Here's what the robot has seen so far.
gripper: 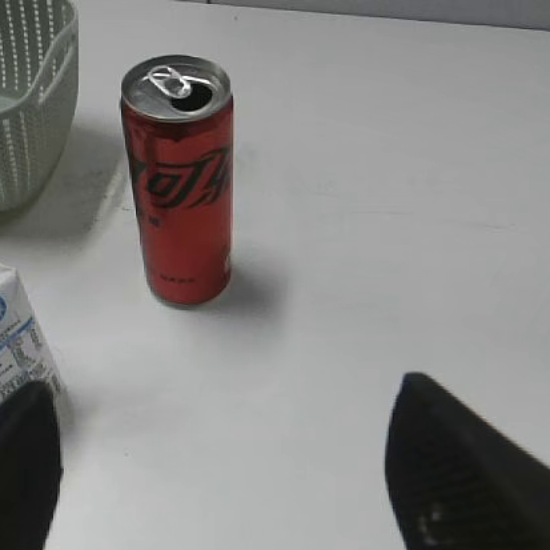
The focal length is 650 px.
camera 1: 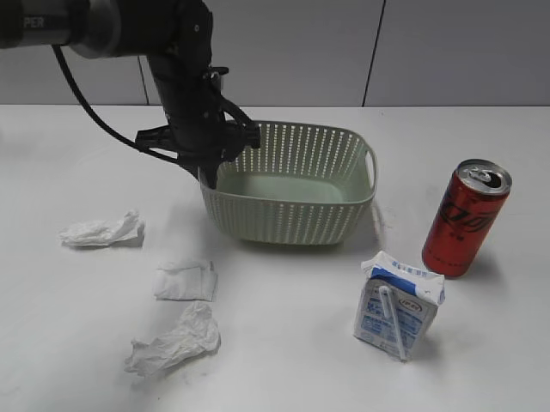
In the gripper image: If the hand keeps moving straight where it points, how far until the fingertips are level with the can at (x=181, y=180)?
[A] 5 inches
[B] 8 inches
B
